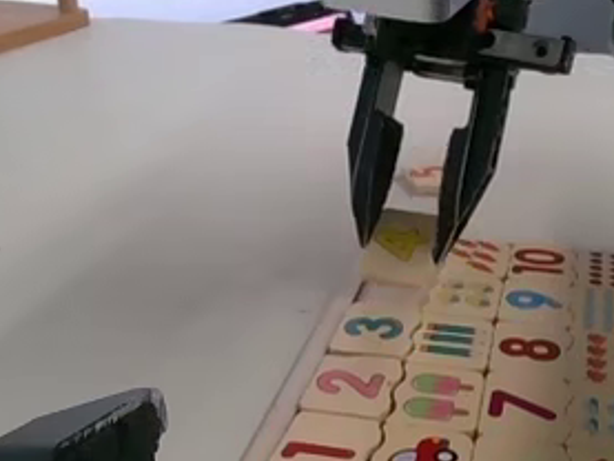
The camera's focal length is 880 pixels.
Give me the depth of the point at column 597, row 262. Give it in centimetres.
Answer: 36.4 centimetres, roughly.
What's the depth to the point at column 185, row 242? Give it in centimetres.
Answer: I'd estimate 39.7 centimetres.
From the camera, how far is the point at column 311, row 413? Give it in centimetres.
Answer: Depth: 27.0 centimetres.
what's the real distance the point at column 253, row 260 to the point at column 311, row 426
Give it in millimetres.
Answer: My estimate is 126 millimetres.
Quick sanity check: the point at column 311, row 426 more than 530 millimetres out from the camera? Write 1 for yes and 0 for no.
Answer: 0
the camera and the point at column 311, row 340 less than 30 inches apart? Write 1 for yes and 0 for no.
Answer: 1
